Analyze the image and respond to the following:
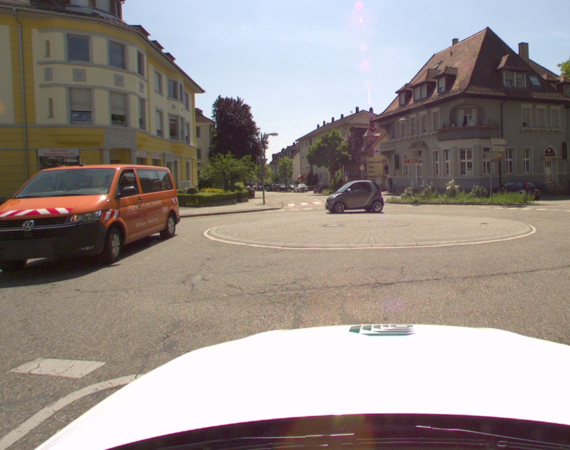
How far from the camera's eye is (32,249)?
316 inches

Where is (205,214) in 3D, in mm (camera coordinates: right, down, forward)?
(-3547, -576, 20491)

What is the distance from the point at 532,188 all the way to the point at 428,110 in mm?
12447

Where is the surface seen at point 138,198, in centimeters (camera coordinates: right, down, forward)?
(-307, -63, 965)

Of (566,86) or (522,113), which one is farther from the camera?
(566,86)

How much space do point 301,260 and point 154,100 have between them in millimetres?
28716

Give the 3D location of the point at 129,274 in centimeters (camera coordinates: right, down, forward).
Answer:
(-243, 74, 739)

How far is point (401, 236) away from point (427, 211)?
10.1m

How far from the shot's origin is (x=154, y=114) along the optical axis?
32139 millimetres

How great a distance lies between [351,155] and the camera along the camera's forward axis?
53.4 meters

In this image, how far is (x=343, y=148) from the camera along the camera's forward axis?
54.0 metres

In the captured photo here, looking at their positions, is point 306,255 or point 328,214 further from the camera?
point 328,214

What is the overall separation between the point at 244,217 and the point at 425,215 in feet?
26.6

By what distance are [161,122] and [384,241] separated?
2951 cm

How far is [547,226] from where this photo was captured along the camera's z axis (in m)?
10.4

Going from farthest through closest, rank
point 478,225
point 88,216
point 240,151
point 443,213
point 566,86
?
point 240,151, point 566,86, point 443,213, point 478,225, point 88,216

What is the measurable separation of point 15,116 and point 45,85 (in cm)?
222

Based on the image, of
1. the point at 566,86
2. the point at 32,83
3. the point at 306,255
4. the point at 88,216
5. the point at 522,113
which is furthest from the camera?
the point at 566,86

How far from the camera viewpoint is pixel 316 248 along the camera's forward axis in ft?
27.3

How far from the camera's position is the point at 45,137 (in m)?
25.4

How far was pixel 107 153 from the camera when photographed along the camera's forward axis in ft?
85.2

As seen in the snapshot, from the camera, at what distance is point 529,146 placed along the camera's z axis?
96.9 feet

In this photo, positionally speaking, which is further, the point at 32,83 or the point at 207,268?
the point at 32,83
